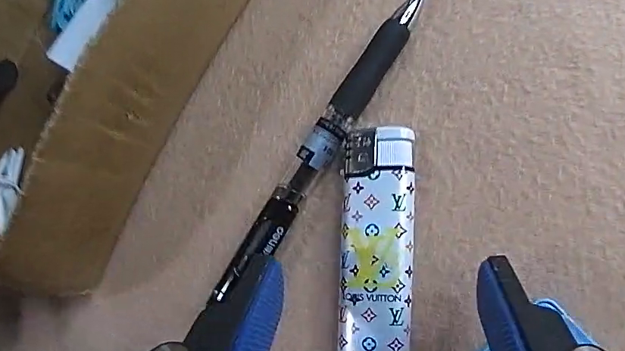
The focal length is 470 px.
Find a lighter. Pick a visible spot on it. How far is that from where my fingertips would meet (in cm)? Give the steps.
Where the fingertips would meet: at (381, 274), depth ≈ 12.9 cm
Lighter: at (377, 168), depth ≈ 15.0 cm
Forward = object depth - fingertip depth = 15.0 - 12.9 = 2.1 cm
Right of the fingertips ≈ -0.1 cm
Down from the fingertips ≈ -2.9 cm
Distance = sqrt(forward^2 + right^2 + down^2) = sqrt(2.1^2 + (-0.1)^2 + (-2.9)^2) = 3.6 cm
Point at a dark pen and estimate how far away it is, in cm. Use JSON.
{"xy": [319, 150], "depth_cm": 15.8}
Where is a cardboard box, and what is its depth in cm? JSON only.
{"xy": [92, 150], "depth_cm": 14.2}
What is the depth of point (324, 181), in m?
0.163
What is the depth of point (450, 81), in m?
0.162
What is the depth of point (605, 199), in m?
0.138
